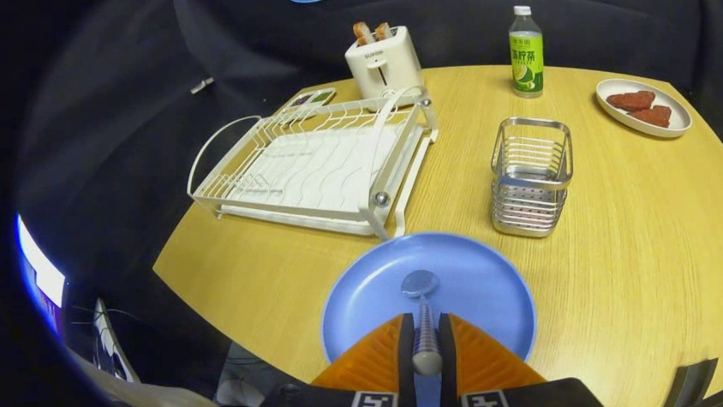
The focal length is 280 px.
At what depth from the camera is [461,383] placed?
69mm

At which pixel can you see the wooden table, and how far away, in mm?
(646,230), 177 mm

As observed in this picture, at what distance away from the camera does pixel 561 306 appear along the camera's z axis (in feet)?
0.59

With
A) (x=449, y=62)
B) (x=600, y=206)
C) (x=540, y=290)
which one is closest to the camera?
(x=540, y=290)

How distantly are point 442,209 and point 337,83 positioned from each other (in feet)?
2.19

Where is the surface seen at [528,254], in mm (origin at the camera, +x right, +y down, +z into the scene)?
(157, 58, 230)

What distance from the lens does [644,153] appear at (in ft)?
0.76

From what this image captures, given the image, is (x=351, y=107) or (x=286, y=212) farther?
(x=351, y=107)

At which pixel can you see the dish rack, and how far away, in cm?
(315,163), 47.7 cm

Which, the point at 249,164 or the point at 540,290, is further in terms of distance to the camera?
the point at 249,164

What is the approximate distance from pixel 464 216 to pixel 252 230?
0.33 meters

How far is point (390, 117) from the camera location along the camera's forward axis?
1.676ft

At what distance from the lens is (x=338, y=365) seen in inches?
3.54

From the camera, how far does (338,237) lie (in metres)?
0.35

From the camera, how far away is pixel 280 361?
0.844 ft

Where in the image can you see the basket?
[531,177]

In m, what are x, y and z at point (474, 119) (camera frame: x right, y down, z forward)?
(0.182, -0.164, 0.423)

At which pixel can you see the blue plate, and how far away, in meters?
(474, 290), 0.222 meters

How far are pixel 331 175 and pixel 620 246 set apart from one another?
40.0 cm

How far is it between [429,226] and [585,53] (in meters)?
0.72

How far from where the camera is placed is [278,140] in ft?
2.00
